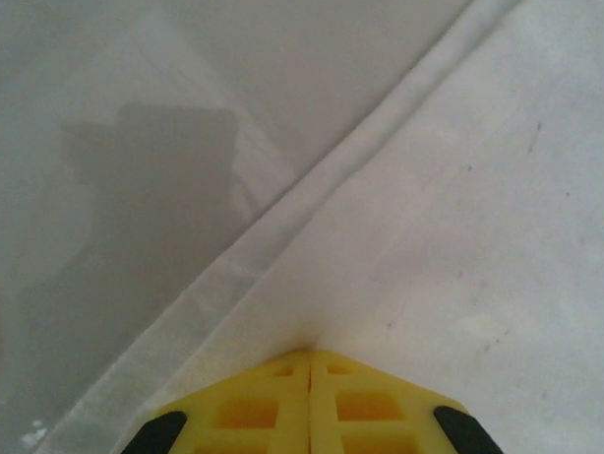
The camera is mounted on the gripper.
Please tell me the depth of the spot at pixel [185, 174] as seen from the camera. Give it in cm. No need to be exact. Don't use digits.
Eight centimetres

depth from camera for the spot at pixel [45, 74]
Give it in cm. No need to be exact. Don't use digits.
Seven centimetres

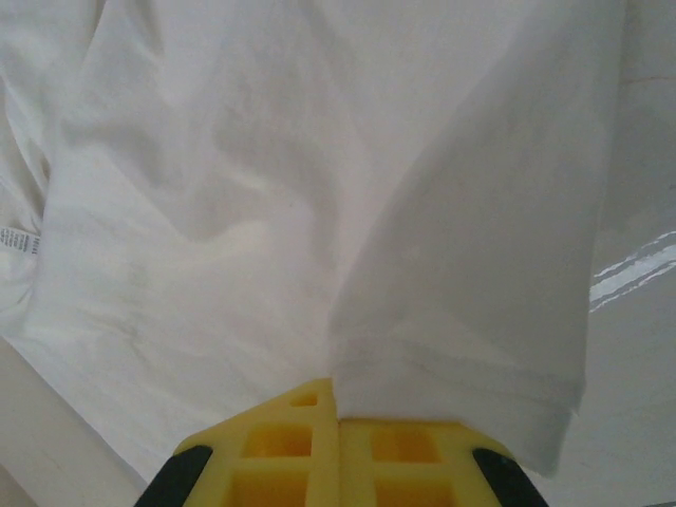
Please tell me the depth of the spot at pixel [294, 379] as seen from the camera. Give it in cm. No need to be exact. Don't use digits.
Twenty-three centimetres

depth from camera for the spot at pixel [276, 68]
Give it in cm. No need to be exact. Don't use digits.
Sixteen centimetres

